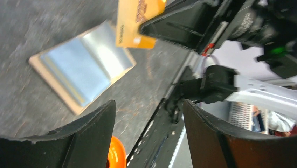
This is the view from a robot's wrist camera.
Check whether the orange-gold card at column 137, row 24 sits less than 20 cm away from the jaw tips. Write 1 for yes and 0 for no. 1
